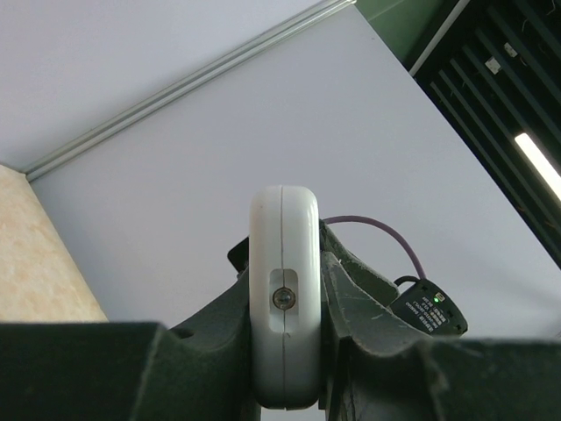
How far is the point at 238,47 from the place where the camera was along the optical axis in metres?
0.960

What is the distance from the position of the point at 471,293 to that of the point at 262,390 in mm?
935

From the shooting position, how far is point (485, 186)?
93.2 centimetres

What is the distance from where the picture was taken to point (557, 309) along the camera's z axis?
0.885 meters

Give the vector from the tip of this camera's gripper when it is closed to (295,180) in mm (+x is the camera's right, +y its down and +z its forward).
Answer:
(32, -93, 779)

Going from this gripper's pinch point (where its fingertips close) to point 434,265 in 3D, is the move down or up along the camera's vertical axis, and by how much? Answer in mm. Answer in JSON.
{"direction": "down", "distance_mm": 113}

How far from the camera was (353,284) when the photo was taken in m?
0.116

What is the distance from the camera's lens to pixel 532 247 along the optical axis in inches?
35.75

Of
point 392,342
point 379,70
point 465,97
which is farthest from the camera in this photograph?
point 465,97

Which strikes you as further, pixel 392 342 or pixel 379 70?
pixel 379 70

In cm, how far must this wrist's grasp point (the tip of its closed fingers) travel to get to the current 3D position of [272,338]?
6.3

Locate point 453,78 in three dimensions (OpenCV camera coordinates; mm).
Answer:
(1154, -879, 2465)

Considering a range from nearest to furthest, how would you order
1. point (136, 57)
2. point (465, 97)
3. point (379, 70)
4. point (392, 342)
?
point (392, 342) → point (136, 57) → point (379, 70) → point (465, 97)

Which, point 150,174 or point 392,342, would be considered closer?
point 392,342

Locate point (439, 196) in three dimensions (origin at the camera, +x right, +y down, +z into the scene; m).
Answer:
(0.396, -0.034, 0.926)

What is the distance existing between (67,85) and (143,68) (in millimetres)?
157

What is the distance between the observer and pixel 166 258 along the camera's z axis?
89.0 cm

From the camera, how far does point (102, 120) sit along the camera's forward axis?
90.6cm

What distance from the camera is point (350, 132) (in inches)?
37.45

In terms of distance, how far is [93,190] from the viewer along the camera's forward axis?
36.03 inches

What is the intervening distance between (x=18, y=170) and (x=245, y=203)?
0.521 m

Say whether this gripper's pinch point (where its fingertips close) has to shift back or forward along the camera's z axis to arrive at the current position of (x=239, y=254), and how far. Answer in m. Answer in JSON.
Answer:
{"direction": "forward", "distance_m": 0.218}

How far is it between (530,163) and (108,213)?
95.25 inches

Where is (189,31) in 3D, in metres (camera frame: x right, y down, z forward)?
(-0.192, -0.381, 0.809)

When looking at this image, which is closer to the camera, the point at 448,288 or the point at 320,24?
the point at 448,288

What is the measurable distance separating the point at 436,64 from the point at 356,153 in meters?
1.943

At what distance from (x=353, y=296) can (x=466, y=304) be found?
2.965ft
